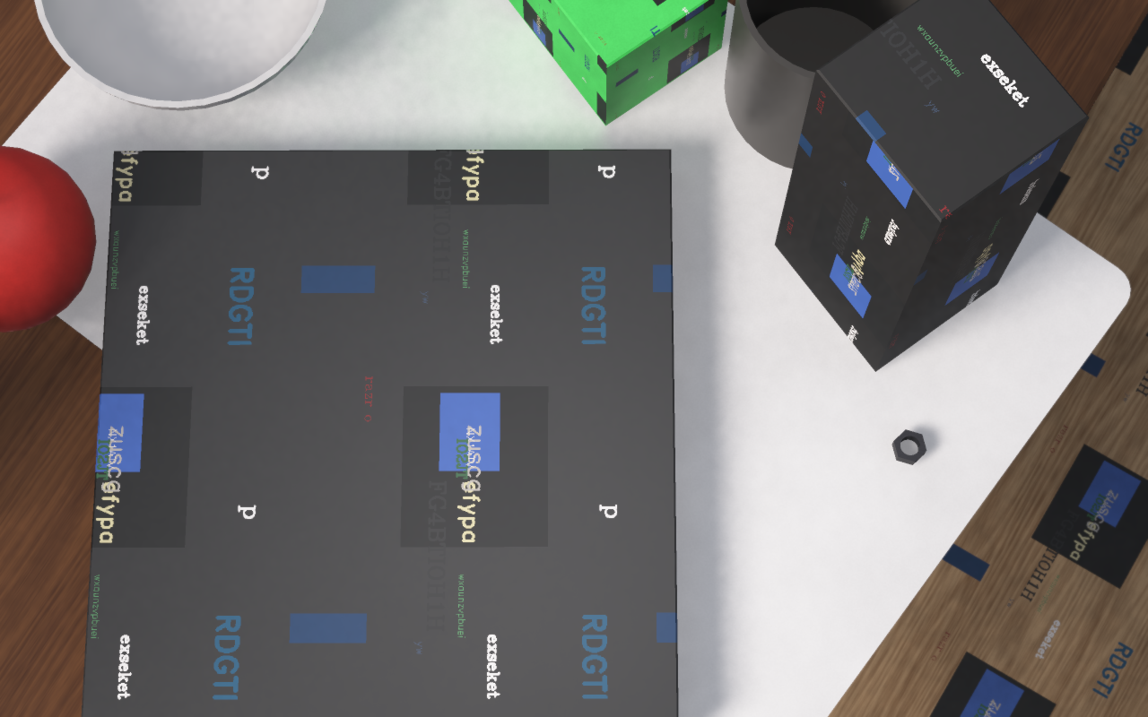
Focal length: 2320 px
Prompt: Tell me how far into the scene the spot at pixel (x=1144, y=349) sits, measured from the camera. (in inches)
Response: 78.0 inches

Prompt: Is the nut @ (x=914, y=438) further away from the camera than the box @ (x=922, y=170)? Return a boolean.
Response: true

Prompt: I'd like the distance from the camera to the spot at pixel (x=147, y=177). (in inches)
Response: 40.2 inches

